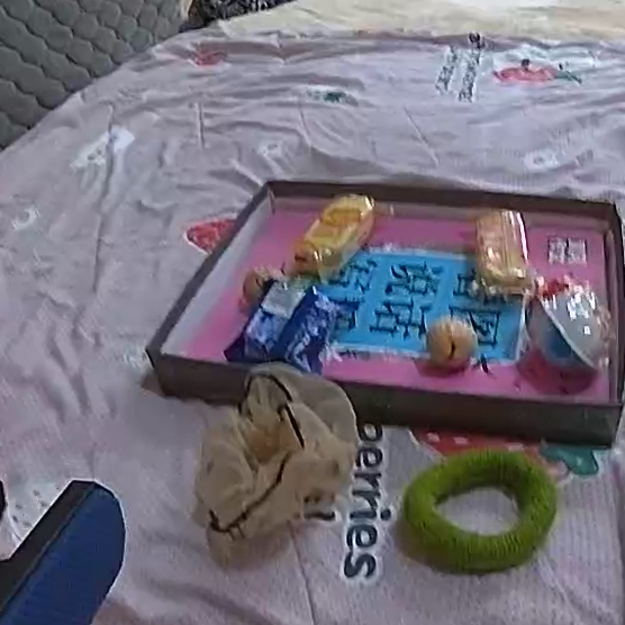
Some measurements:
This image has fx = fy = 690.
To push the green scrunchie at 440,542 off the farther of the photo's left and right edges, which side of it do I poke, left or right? right
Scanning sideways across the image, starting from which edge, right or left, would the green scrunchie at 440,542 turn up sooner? right
